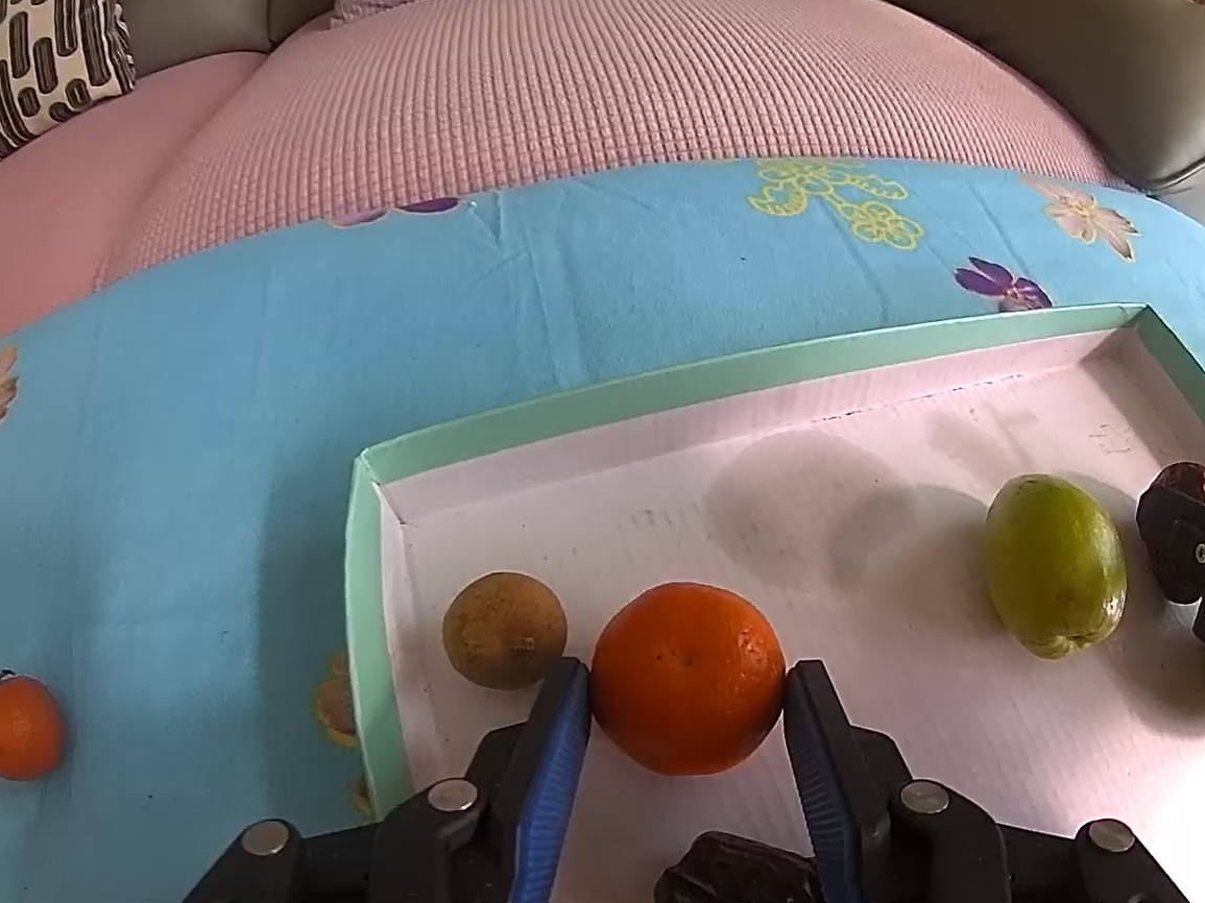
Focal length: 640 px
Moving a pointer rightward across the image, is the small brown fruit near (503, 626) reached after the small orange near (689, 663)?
No
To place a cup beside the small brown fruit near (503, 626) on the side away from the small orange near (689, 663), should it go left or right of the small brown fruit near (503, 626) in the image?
Left
